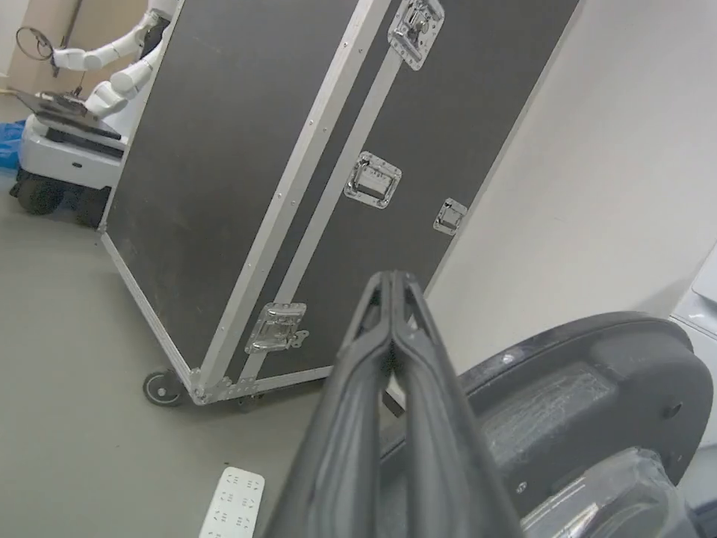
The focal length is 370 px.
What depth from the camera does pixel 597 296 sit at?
95.1 centimetres

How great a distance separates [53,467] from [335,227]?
0.721 metres

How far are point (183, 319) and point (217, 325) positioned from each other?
16.7 cm

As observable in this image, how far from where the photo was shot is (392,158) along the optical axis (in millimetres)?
859

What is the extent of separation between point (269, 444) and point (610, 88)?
4.584ft

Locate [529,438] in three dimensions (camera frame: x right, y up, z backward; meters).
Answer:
(0.087, -0.087, -0.179)

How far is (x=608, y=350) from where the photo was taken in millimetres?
202

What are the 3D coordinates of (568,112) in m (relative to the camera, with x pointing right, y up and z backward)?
(0.654, 0.489, -1.050)

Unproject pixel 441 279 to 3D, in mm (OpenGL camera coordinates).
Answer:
(301, -38, -1291)

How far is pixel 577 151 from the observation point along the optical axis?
1.030 m

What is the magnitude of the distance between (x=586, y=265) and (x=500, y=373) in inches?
38.84

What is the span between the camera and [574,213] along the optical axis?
1.015 m

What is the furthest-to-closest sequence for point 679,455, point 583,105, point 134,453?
point 583,105 → point 134,453 → point 679,455

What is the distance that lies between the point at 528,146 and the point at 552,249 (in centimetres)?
35.4

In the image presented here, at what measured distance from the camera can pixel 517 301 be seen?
1.101 meters

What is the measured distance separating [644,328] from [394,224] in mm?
773

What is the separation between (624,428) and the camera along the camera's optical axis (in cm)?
21.4

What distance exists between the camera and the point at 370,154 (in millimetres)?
812

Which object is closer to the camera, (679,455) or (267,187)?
(679,455)

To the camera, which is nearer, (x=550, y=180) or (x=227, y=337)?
(x=227, y=337)

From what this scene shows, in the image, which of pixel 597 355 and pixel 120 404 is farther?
pixel 120 404

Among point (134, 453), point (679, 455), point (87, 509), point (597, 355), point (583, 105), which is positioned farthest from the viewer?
point (583, 105)

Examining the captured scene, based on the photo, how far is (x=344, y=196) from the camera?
827 millimetres
